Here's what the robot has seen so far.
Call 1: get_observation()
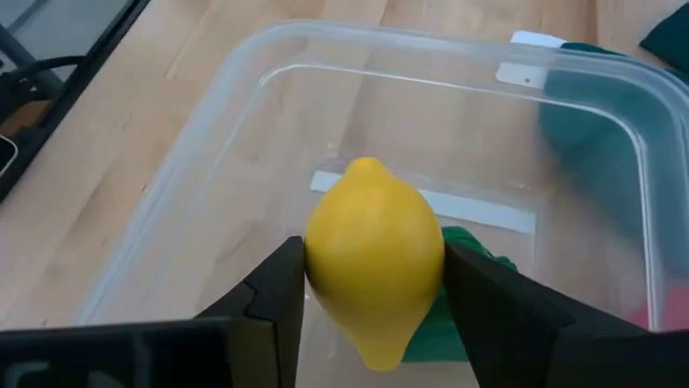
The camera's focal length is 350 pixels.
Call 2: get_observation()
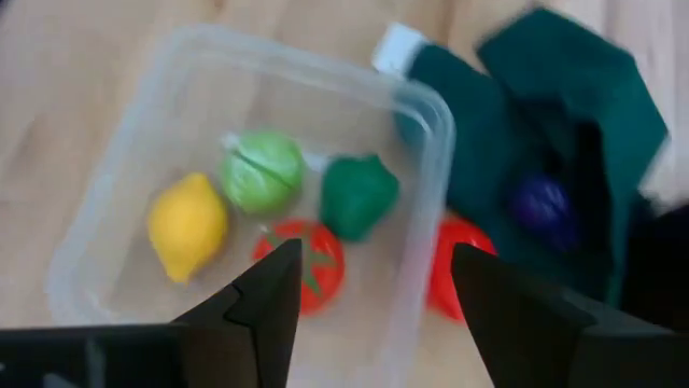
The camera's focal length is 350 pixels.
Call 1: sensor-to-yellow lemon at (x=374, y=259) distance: 9 cm
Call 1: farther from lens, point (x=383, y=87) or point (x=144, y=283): Point (x=383, y=87)
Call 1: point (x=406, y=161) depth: 19 cm
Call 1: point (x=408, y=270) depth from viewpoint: 9 cm
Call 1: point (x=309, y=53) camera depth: 16 cm
